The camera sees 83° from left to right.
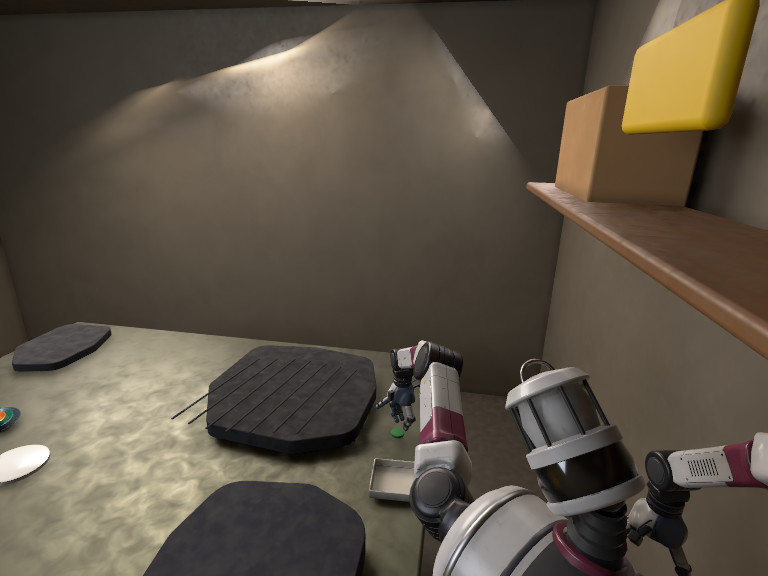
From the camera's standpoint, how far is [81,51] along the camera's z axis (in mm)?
2780

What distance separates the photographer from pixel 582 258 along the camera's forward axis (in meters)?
2.152

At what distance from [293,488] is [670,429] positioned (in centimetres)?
104.2

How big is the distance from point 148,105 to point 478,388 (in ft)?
9.561

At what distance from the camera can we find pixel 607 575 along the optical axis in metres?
0.517

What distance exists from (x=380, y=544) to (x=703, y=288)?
917 mm

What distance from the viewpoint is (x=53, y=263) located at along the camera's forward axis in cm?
333.6

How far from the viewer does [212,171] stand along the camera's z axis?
2.882 meters

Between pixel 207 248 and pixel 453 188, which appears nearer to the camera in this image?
pixel 453 188

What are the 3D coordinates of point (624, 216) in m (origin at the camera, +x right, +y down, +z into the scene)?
(0.524, -0.156, 0.942)

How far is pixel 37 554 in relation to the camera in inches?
39.47

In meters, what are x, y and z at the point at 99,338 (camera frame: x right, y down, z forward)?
(-1.316, 0.234, 1.999)

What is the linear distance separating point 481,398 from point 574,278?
114.5 cm

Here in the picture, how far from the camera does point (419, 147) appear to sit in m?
2.609

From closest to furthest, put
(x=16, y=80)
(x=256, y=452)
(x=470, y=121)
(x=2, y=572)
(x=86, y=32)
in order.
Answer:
1. (x=2, y=572)
2. (x=256, y=452)
3. (x=470, y=121)
4. (x=86, y=32)
5. (x=16, y=80)

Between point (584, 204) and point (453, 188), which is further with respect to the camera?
point (453, 188)

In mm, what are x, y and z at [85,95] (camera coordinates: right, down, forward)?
(-1981, -1277, 2868)

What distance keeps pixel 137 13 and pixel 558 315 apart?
10.293ft

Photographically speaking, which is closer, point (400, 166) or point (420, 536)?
point (420, 536)

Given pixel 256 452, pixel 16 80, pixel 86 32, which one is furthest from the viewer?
pixel 16 80

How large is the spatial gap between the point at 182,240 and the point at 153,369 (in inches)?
59.68

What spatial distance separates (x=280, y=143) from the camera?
9.008 feet

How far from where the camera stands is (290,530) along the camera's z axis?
997 millimetres
